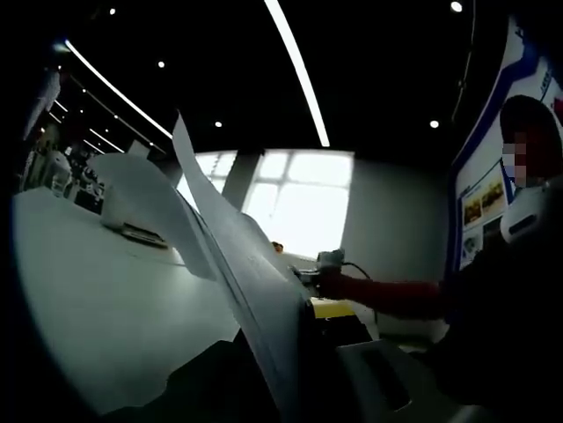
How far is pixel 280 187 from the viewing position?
10.077ft

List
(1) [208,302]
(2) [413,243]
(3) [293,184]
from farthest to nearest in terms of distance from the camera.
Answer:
(3) [293,184] → (2) [413,243] → (1) [208,302]

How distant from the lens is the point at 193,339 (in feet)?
0.512

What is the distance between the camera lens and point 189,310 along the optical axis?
0.230 m

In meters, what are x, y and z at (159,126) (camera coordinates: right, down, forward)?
(-2.831, -1.777, 2.764)

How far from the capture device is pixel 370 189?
8.411 ft

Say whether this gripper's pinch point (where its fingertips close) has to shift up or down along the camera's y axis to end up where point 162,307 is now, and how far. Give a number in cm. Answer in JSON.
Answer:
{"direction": "down", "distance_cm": 8.9}

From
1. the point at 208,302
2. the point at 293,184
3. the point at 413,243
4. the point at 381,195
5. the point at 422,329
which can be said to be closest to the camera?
the point at 208,302

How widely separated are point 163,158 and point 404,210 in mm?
6544

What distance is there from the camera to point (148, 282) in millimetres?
247

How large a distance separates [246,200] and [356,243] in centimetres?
194.3

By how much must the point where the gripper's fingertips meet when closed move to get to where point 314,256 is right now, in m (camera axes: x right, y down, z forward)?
(0.254, 0.560, 2.376)

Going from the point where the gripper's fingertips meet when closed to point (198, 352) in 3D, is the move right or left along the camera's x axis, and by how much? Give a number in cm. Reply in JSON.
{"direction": "left", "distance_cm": 10.2}

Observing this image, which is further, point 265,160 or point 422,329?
point 265,160

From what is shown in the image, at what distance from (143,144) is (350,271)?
19.947 ft

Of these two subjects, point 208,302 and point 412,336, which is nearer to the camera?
point 208,302

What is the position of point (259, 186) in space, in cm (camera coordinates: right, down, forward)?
(-65.7, -45.9, 322.9)

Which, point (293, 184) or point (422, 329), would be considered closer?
point (422, 329)

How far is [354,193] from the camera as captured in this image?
262.9cm

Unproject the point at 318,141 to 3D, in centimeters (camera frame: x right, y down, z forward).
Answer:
(39.8, -124.2, 308.5)

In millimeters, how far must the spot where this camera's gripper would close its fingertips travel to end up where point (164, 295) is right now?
265

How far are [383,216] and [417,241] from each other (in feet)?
1.963

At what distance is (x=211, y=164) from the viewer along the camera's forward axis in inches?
151.75

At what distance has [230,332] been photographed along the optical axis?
0.213 metres

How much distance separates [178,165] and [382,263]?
5283 mm

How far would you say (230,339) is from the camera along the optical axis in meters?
0.192

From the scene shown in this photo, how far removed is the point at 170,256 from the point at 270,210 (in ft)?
8.067
